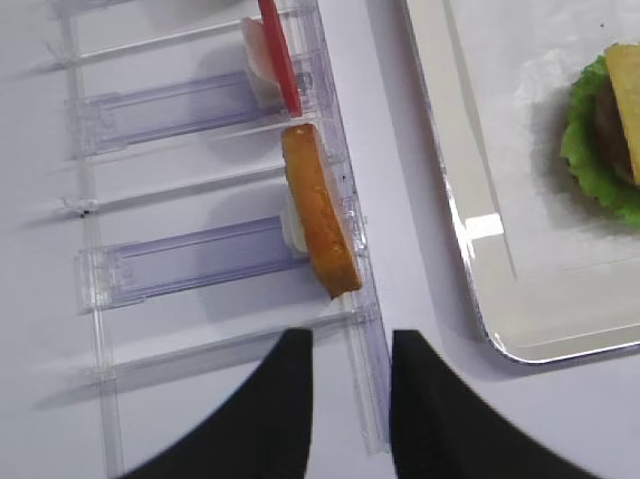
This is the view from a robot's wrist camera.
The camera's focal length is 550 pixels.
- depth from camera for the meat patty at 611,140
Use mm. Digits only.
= 312
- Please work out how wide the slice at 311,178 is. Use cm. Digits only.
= 2.1
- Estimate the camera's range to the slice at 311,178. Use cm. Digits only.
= 26.3
